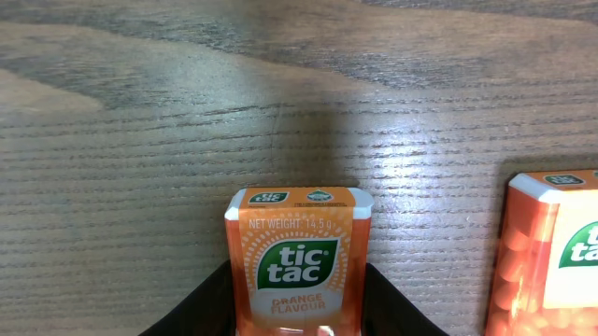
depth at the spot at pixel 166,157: 0.09 metres
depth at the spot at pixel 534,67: 0.08 metres
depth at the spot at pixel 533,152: 0.08 metres
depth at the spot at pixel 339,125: 0.08 metres
